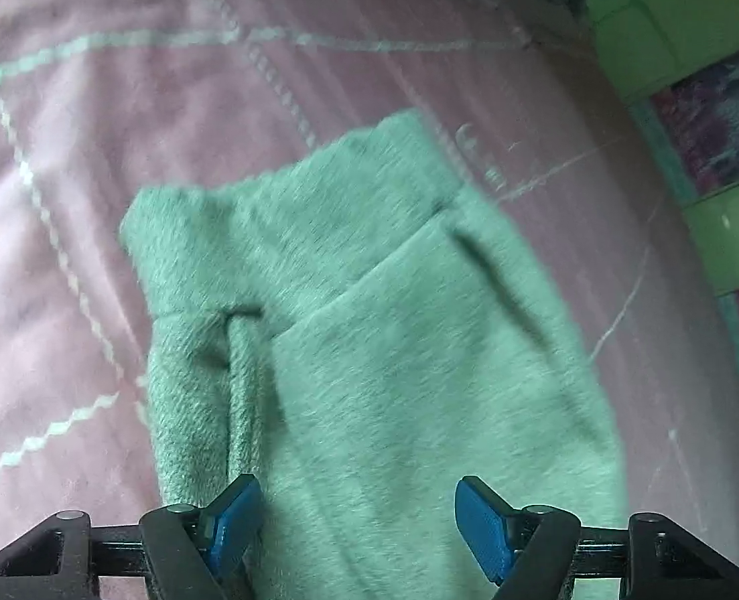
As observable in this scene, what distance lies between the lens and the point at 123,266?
164 mm

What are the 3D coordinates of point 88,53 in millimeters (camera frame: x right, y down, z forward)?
(-125, -116, 184)

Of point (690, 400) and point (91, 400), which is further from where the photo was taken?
point (690, 400)

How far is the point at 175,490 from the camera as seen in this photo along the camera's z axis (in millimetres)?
137

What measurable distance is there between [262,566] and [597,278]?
425 mm

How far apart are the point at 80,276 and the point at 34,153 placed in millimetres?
55

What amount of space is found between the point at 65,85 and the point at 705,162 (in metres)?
1.791

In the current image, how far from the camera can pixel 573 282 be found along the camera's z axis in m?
0.411

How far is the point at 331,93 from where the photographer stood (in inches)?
11.51

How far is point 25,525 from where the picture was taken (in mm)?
110

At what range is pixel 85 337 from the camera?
0.477 feet

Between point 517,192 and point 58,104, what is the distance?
343 mm

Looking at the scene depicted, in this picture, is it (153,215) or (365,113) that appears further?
(365,113)

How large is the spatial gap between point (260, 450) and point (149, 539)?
0.225 feet

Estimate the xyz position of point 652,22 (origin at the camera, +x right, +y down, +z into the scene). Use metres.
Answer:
(0.921, -0.954, 1.298)

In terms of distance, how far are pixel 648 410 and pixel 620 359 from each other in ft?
0.233

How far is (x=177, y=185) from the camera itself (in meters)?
0.193

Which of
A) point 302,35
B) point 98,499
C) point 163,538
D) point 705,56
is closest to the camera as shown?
point 163,538

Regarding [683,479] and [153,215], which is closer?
[153,215]

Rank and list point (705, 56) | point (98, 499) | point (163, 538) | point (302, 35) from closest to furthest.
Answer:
1. point (163, 538)
2. point (98, 499)
3. point (302, 35)
4. point (705, 56)

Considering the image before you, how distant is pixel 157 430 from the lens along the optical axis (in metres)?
0.144

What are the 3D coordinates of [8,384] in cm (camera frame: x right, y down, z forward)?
(-10.8, 2.2, 12.2)

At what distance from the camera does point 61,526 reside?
0.077m
